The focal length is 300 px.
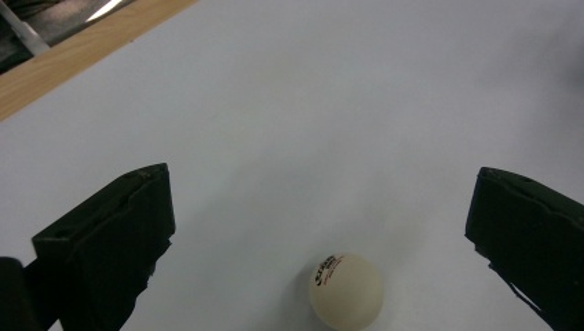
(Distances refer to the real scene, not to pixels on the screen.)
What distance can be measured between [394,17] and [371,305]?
28.3 cm

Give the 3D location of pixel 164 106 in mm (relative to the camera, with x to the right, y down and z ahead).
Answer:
(-112, -52, 262)

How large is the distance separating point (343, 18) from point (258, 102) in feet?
0.456

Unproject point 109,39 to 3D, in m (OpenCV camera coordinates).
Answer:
(-0.212, -0.147, 0.344)

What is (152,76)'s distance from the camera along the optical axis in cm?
28.1

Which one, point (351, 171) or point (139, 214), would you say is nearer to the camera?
point (139, 214)

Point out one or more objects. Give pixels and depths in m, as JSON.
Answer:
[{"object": "ball", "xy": [345, 290], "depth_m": 0.148}]

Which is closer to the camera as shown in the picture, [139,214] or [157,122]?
[139,214]

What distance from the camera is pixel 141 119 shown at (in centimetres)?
25.6

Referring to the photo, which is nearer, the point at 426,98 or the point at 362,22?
the point at 426,98

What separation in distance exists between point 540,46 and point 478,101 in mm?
100

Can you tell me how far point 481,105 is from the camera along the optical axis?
0.247m

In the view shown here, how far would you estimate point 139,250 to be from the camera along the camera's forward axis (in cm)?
7.1

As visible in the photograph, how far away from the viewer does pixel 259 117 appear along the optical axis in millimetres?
251

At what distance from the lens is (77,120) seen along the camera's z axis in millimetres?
258

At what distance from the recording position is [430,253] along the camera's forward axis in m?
0.191

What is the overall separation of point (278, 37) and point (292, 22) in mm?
27

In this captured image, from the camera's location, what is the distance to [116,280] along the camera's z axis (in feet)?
0.212
